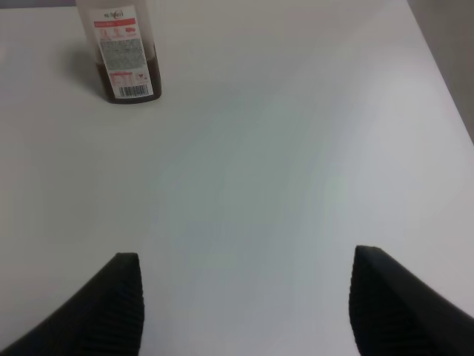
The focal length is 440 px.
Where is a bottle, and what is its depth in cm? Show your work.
Location: (117, 27)
Edges: (94, 54), (154, 41)
Apparent size = √((154 - 94)² + (54 - 41)²) = 61 px
Actual size ≈ 6.0 cm
Distance = focal length · actual size / apparent size = 440 · 6.0 / 61 = 43.3 cm
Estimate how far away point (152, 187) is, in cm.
43.1
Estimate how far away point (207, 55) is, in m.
0.549
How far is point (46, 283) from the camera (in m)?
0.371
